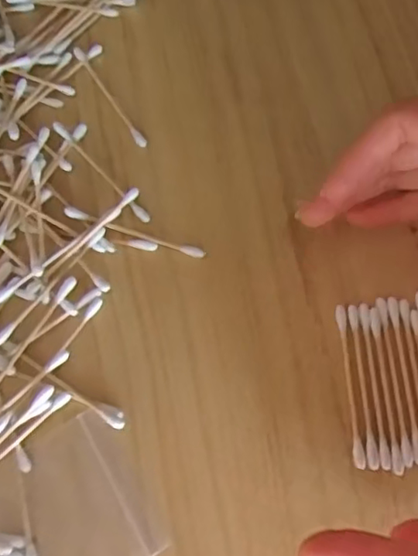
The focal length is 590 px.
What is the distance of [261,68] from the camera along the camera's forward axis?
0.323 meters

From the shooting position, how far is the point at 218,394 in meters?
0.276

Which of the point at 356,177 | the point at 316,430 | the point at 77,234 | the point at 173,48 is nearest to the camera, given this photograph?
the point at 356,177

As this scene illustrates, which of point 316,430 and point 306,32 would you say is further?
point 306,32

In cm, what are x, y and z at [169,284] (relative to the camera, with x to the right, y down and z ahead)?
(-1.9, 0.3, 29.0)

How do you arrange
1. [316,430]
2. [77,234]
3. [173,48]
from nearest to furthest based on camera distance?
[316,430], [77,234], [173,48]

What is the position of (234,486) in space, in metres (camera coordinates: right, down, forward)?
(0.012, 0.089, 0.265)

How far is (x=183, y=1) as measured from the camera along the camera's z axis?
341mm

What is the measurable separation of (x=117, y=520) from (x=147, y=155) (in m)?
0.173

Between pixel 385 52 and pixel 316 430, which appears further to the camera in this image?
pixel 385 52

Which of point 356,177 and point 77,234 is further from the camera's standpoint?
point 77,234

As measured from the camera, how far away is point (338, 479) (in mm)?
259

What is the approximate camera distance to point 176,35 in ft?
1.102

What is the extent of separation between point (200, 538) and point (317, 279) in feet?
0.407

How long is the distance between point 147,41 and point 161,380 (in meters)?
0.192

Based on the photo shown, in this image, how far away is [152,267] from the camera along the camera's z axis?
29.3 cm

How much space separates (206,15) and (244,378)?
0.692ft

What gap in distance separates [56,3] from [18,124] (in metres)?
0.081

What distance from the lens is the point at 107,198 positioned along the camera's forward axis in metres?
0.304

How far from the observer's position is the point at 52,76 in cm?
33.0

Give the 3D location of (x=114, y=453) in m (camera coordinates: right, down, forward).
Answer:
(-0.041, 0.077, 0.274)

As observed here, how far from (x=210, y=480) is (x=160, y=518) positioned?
2.6cm

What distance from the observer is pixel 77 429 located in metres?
0.278
